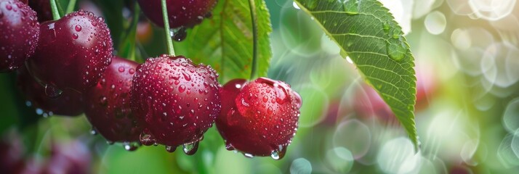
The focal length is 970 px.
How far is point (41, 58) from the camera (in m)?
0.243
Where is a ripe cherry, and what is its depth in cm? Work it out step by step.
Pixel: (174, 101)
Endpoints: (169, 56), (186, 153)
Size in the image = sqrt((186 - 169)**2 + (153 - 56)**2) = 98 px
Actual size ~ 2.5 cm
Depth = focal length * actual size / size in the image = 970 * 2.5 / 98 = 24.7 cm
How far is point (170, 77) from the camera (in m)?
0.246
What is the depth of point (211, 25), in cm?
30.1
